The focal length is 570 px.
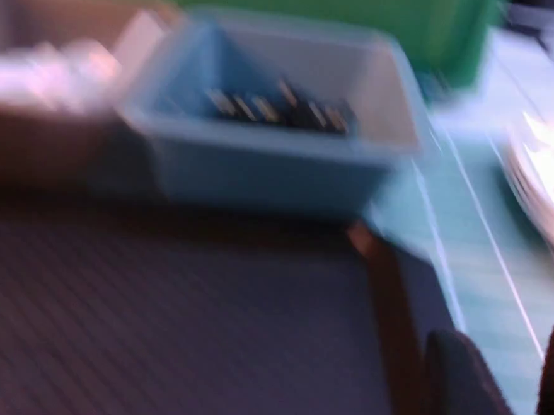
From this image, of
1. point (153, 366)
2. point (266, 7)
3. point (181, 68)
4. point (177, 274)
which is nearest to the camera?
point (153, 366)

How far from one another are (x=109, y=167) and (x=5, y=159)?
0.083m

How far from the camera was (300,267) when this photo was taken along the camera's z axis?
16.31 inches

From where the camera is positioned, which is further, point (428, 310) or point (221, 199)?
point (221, 199)

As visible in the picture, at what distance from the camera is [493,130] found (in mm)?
706

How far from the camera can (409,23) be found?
2.114 feet

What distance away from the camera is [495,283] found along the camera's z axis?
439mm

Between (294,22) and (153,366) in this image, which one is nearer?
(153,366)

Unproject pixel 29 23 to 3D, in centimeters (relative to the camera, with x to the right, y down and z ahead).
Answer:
(-26.9, -20.1, 64.4)

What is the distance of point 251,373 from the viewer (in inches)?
12.79

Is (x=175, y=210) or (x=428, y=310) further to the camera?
(x=175, y=210)

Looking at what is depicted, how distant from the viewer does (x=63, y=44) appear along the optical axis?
0.652 m

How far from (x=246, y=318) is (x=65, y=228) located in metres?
0.155

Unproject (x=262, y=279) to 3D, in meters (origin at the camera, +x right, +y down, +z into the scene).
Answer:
(-0.010, 0.051, 0.399)

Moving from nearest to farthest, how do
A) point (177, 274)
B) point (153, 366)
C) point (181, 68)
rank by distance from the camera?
1. point (153, 366)
2. point (177, 274)
3. point (181, 68)

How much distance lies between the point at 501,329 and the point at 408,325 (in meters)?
0.093

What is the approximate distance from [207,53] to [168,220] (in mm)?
227

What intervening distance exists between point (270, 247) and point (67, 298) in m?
0.146

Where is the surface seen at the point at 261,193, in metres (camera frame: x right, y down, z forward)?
(-0.012, -0.010, 0.427)

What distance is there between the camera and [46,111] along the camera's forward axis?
0.392 meters

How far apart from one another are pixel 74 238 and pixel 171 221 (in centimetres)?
7.1

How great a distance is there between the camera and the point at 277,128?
0.572 m

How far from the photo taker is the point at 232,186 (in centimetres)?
42.5
